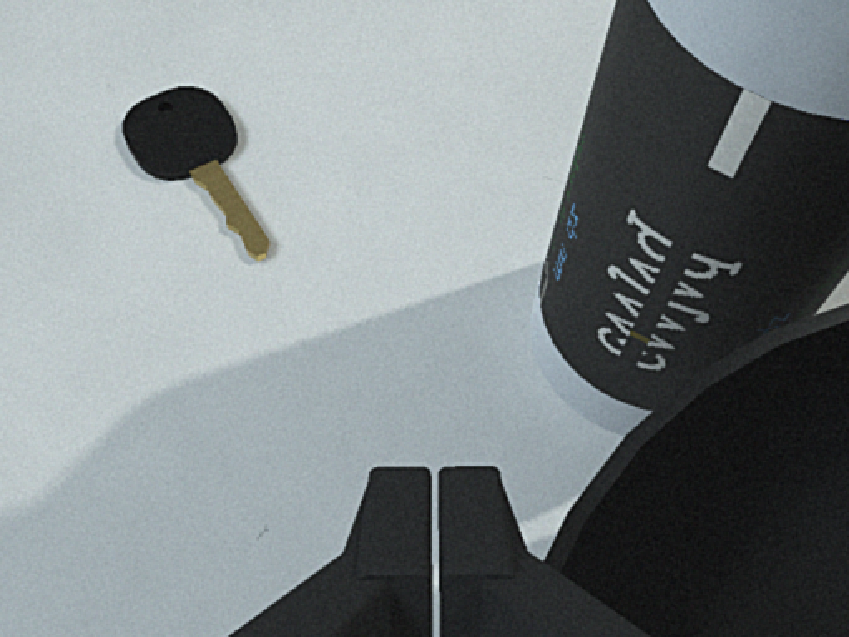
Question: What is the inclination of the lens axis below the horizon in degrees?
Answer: ~59 degrees

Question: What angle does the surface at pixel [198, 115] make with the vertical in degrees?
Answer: ~90 degrees

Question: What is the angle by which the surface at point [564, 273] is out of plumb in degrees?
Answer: ~0 degrees

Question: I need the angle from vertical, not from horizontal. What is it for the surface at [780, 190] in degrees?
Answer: ~0 degrees

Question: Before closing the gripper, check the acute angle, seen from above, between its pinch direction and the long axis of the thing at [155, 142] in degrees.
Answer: ~58 degrees

